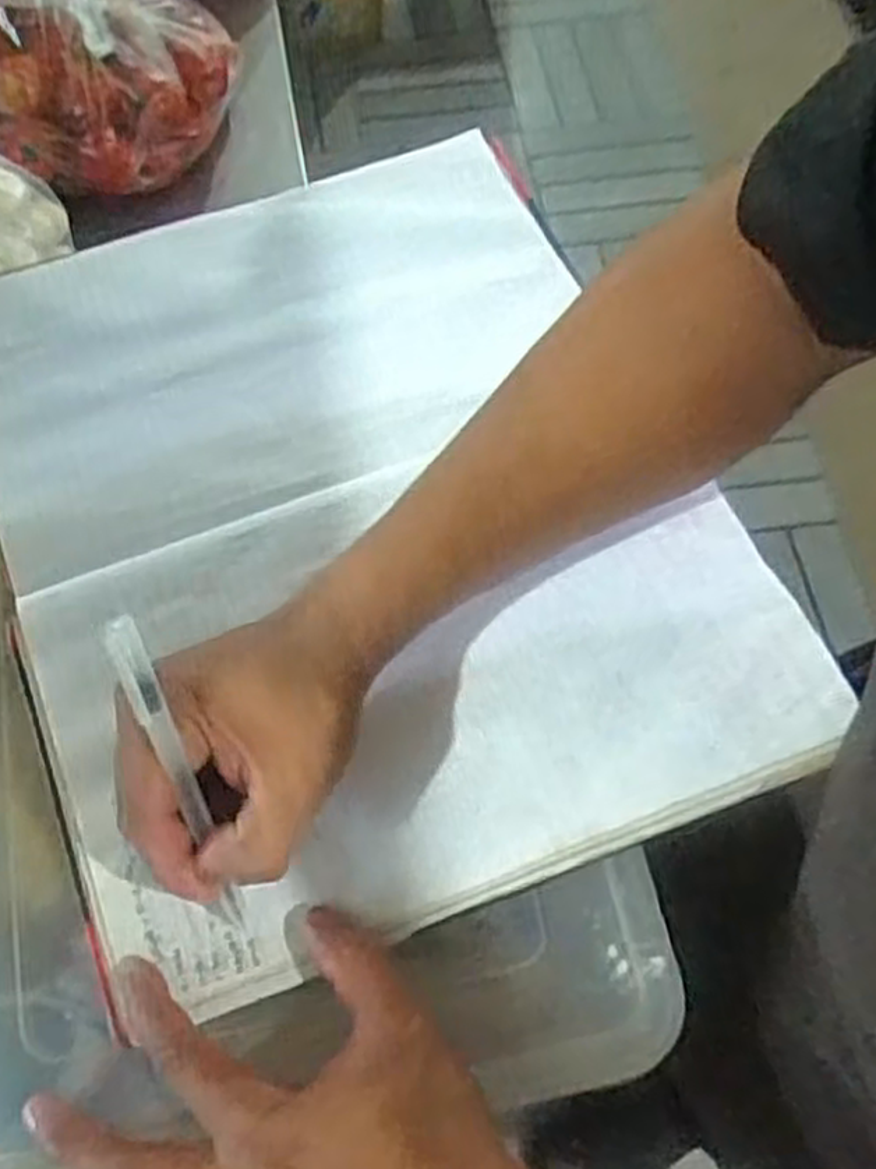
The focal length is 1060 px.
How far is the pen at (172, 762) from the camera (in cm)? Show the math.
Edge pixels: (114, 619), (234, 924)
Actual size across the line of sight ≈ 11.9 cm
Size in pixels = √((234 - 114)² + (924 - 619)²) = 328 px
Distance from the camera = focal length · actual size / size in pixels = 1060 · 11.9 / 328 = 38.5 cm
